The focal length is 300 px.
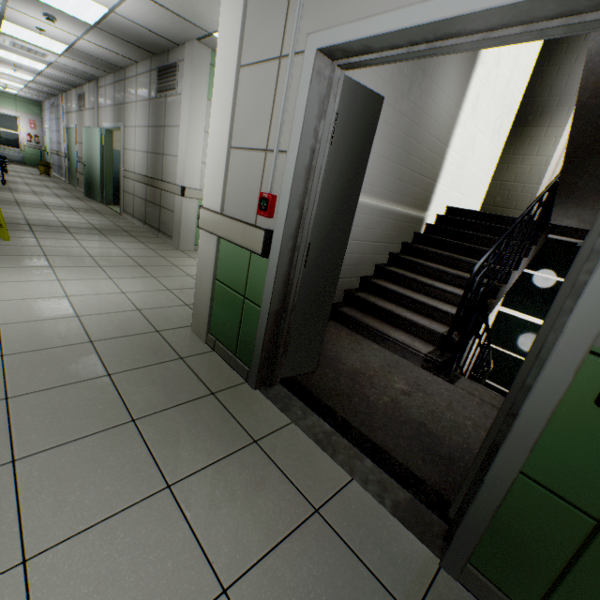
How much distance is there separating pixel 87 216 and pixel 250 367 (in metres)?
7.00

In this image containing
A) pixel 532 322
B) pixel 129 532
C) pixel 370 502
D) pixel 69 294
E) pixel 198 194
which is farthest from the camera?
pixel 532 322

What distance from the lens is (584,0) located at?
2.96 ft

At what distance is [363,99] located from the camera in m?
1.86

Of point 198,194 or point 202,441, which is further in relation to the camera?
point 198,194

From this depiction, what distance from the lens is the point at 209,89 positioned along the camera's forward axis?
5020 mm

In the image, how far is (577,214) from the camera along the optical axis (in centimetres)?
388

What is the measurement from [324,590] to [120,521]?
859 mm

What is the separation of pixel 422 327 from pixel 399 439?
159 cm

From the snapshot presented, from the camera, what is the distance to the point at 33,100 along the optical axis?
15523 mm

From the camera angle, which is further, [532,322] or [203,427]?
[532,322]

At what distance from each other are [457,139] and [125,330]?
17.2 ft

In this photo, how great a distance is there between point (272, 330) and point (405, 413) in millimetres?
1213

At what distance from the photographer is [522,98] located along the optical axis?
581cm

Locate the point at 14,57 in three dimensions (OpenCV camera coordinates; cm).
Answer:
(-750, -637, 788)

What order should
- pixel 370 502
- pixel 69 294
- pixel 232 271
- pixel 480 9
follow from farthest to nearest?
1. pixel 69 294
2. pixel 232 271
3. pixel 370 502
4. pixel 480 9

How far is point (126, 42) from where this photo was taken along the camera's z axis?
5273 mm

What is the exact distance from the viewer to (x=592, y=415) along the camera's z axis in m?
0.94

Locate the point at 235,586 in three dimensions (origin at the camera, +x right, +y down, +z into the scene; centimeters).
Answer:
(-24, 106, 111)

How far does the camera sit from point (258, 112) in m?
1.93

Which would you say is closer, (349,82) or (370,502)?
(370,502)

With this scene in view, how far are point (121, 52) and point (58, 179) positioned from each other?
33.5ft

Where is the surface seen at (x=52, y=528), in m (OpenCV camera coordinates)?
(-0.96, 0.88, 1.16)
